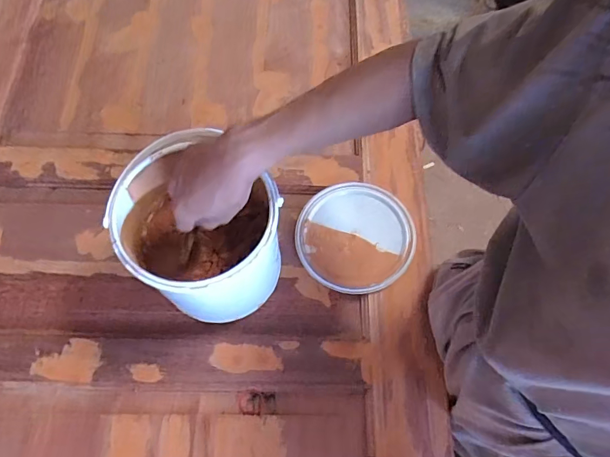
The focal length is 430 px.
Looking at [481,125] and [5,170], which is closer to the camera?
[481,125]

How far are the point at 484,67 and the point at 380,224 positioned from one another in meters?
0.345

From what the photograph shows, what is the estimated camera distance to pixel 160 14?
0.834 metres

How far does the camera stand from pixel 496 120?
1.066 feet

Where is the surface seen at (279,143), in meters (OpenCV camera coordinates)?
(-0.024, -0.079, 0.399)

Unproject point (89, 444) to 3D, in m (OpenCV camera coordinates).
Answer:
(-0.278, 0.279, 0.553)

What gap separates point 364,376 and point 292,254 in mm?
206

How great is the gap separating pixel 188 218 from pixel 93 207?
0.325m

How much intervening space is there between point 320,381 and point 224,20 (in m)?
0.697

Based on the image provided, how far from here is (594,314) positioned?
29.8 centimetres

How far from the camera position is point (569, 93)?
0.898 feet

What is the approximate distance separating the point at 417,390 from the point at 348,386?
0.092 m

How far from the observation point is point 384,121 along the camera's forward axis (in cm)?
42.9

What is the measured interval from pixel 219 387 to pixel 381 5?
0.781m

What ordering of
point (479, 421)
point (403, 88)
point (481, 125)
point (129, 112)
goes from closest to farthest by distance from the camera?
point (481, 125) < point (403, 88) < point (479, 421) < point (129, 112)

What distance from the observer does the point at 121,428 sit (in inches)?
21.96

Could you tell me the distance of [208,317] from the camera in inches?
24.04

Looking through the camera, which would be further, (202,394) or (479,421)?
(202,394)

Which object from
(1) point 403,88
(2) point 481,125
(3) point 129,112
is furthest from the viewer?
(3) point 129,112

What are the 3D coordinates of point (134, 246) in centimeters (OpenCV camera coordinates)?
(-20.5, 2.2, 51.7)

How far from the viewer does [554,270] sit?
1.093 ft

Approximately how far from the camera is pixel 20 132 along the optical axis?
0.730 metres
